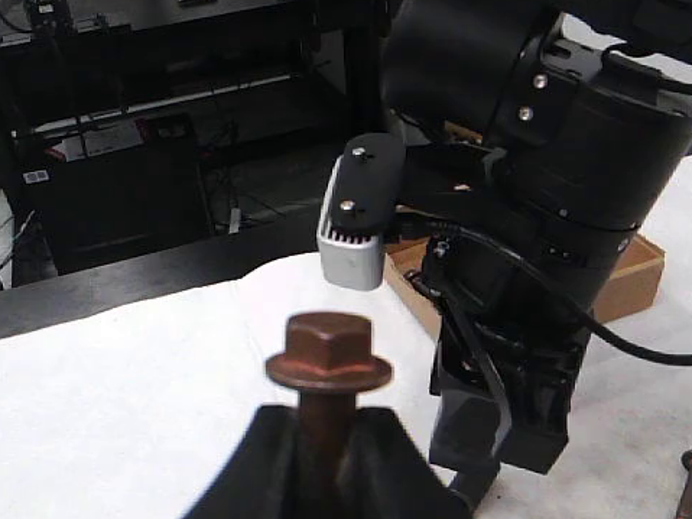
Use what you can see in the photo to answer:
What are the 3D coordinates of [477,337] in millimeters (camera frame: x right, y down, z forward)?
(51, 30, 280)

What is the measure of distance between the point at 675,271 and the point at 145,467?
0.397 metres

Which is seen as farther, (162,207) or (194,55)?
(162,207)

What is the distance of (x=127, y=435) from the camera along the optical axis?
1.443 feet

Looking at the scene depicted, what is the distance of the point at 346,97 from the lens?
251.8cm

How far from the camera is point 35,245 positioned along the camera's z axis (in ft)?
6.404

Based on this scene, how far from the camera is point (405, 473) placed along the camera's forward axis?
93mm

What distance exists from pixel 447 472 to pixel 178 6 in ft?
3.815

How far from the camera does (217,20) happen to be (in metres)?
1.261

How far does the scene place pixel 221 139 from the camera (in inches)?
93.65

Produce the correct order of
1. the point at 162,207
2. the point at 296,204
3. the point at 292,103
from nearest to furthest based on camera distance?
the point at 162,207
the point at 296,204
the point at 292,103

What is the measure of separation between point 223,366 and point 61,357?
0.400ft

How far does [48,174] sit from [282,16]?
0.718 m

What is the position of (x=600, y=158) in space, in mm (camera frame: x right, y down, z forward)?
(86, -34, 249)

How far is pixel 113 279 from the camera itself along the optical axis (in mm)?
586

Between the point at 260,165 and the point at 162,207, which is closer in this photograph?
the point at 162,207

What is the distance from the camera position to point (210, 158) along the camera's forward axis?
2.240 m

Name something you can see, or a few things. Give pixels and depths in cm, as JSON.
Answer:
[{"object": "bolt", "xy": [330, 367], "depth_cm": 10.5}]
